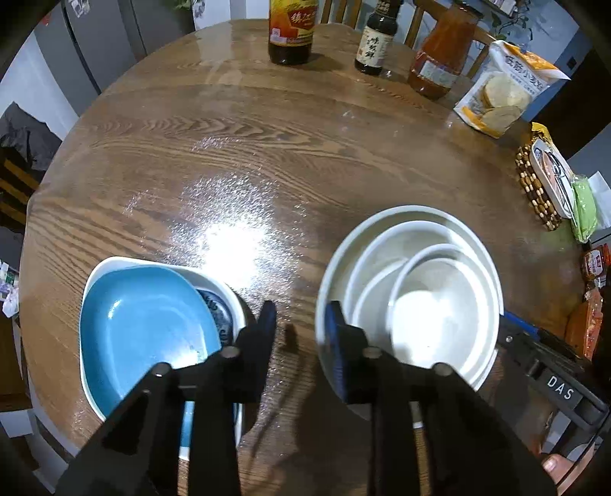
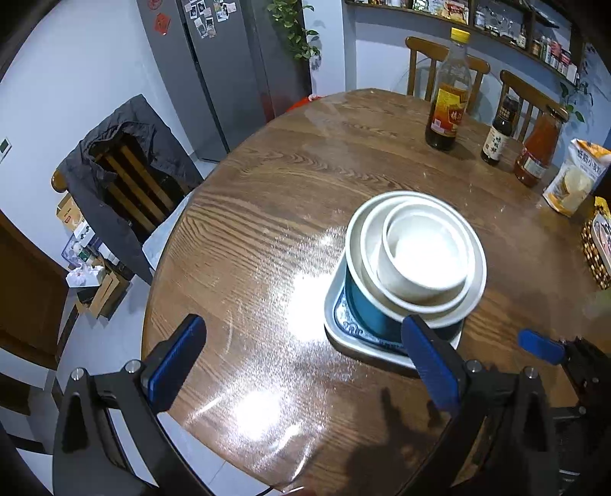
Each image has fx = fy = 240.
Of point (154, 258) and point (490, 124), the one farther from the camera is point (490, 124).
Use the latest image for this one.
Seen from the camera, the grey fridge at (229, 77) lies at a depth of 911 mm.
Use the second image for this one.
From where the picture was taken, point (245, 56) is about 782 mm away.
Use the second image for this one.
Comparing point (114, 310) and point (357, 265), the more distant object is point (114, 310).
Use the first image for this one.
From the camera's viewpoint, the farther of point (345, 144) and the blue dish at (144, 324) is point (345, 144).
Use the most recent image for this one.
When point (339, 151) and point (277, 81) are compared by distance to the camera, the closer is point (339, 151).
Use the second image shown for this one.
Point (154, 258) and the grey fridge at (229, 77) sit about 951 mm from each other.
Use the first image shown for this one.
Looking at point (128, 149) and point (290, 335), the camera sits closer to point (290, 335).
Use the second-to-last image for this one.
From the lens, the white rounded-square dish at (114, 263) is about 130 mm away.
